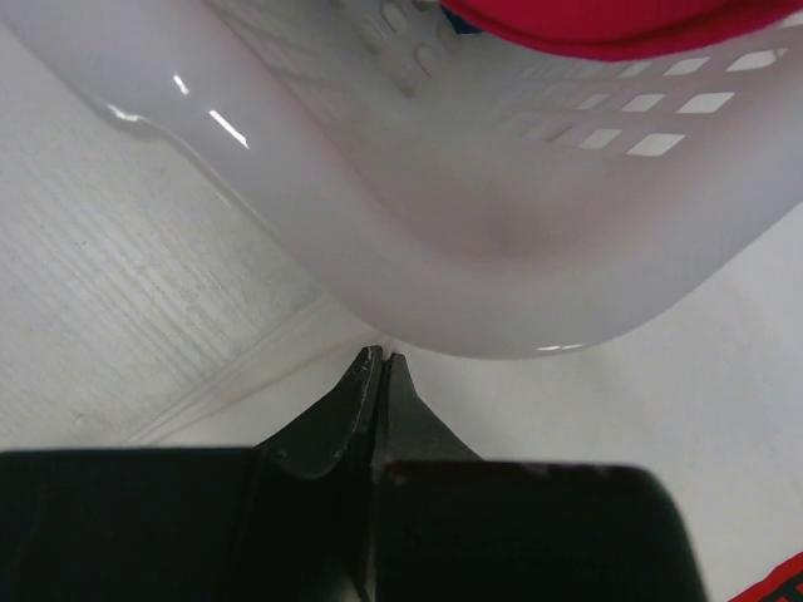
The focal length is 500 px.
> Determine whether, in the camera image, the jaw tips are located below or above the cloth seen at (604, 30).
below
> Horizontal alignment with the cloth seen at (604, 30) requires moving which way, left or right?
right
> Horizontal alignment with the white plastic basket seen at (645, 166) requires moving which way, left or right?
right
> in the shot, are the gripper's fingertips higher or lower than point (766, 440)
higher
